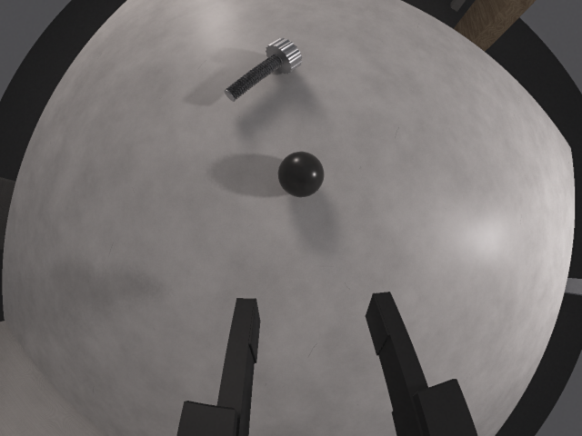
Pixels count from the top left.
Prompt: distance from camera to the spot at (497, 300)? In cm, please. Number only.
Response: 20.0

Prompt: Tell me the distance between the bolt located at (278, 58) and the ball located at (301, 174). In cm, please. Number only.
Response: 13.1

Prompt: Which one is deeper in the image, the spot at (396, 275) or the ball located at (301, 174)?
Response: spot at (396, 275)

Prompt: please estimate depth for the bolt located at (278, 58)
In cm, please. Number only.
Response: 19.1

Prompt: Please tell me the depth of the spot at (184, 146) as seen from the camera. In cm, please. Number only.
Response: 20.7

